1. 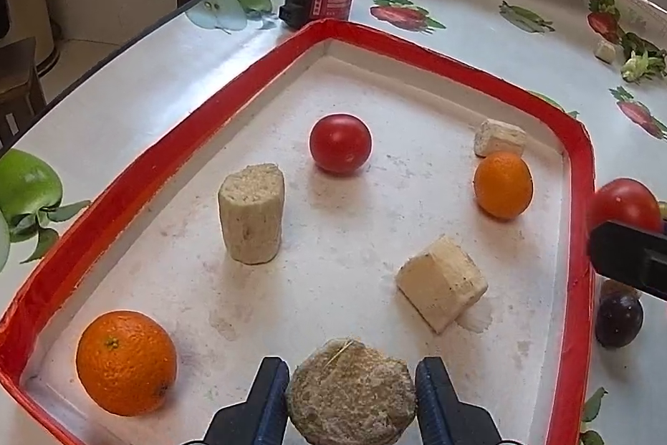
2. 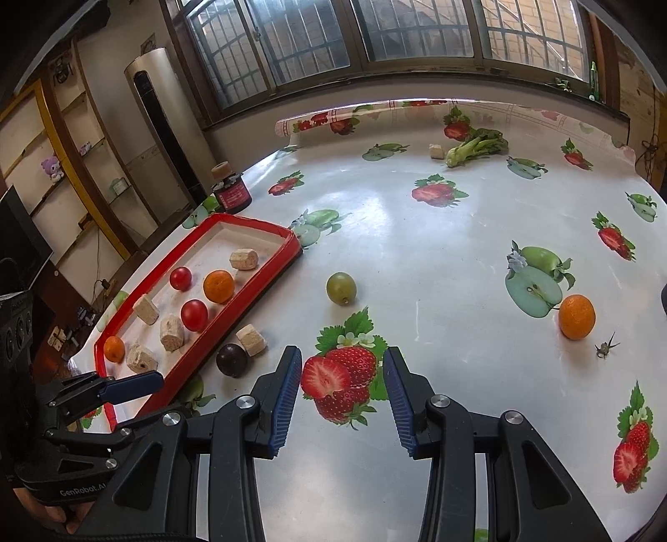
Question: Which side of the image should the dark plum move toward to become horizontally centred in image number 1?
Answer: Left

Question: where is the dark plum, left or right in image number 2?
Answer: Left

